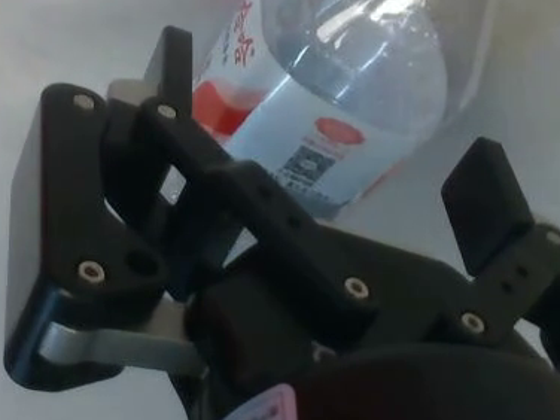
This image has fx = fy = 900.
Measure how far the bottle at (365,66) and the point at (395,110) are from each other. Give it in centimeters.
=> 1.6 cm.
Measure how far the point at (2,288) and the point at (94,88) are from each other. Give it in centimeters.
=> 15.8 cm.
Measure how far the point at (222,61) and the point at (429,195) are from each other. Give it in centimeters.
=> 13.2 cm.
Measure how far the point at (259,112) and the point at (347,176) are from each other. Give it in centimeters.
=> 3.2 cm.
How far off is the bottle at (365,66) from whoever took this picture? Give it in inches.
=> 9.1 in.
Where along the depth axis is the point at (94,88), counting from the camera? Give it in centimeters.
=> 32.7 cm.
